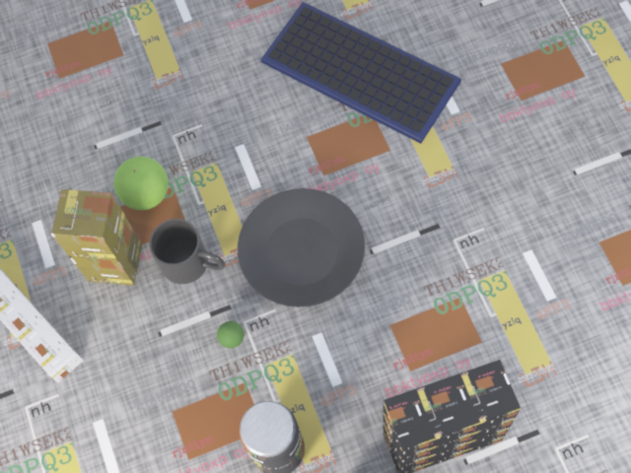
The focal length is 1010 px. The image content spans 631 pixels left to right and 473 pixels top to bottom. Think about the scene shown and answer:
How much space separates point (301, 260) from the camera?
1.517 m

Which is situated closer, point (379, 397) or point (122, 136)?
point (379, 397)

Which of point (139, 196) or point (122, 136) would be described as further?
point (122, 136)

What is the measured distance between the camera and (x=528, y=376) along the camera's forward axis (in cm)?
143.3

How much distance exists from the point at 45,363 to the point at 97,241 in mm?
212

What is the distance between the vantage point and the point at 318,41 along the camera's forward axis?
164.8cm

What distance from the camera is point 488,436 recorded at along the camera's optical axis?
4.335ft

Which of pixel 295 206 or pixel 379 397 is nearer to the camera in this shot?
pixel 379 397

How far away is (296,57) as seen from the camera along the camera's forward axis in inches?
64.52

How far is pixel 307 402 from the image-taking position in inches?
56.61

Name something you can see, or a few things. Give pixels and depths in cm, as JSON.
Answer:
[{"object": "jar", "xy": [272, 438], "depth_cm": 126.9}, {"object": "keyboard", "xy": [362, 72], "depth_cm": 162.2}]

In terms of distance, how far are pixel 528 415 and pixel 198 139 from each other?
2.179ft

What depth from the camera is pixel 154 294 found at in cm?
151.5

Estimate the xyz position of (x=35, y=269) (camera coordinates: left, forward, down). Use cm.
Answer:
(42.8, 154.2, 5.1)

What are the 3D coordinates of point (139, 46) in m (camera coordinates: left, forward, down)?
(0.294, 1.685, -0.318)

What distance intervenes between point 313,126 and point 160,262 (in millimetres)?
345

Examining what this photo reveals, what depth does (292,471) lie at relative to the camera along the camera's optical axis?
1.394 metres

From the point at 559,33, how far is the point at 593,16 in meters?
0.065
